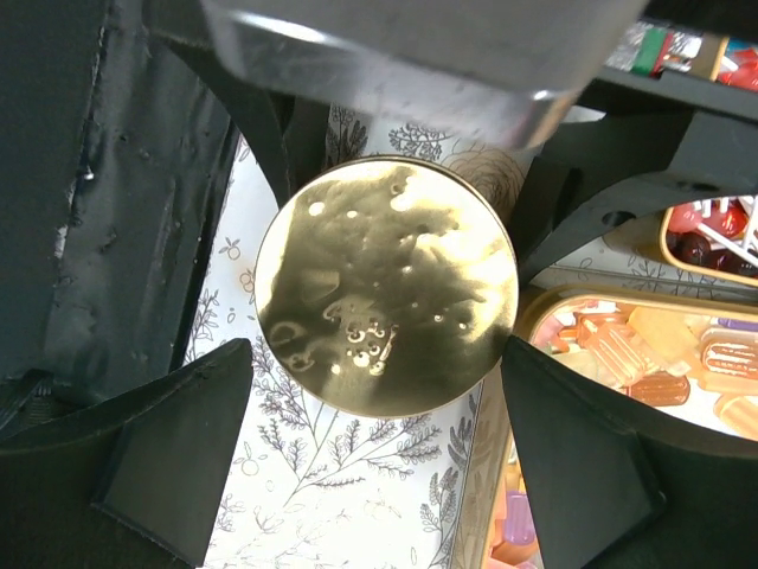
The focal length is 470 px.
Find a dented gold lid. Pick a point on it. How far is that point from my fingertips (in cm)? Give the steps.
Where the fingertips would meet: at (375, 349), depth ≈ 14.9 cm
Dented gold lid: at (387, 283), depth ≈ 13.9 cm
Ahead = object depth - fingertip depth = 13.9 - 14.9 = -1.0 cm
Right of the fingertips ≈ 0.4 cm
Down from the fingertips ≈ -2.1 cm
Straight-line distance = √(ahead² + right² + down²) = √((-1.0)² + 0.4² + (-2.1)²) = 2.4 cm
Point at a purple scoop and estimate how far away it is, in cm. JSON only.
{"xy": [519, 532], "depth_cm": 21.3}
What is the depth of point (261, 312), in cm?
14.5
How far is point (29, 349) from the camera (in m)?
0.23
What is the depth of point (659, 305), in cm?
14.7
